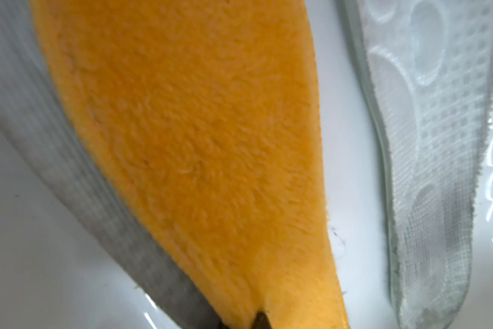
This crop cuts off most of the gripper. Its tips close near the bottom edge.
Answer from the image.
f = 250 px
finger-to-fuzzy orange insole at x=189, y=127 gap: 7.1 cm
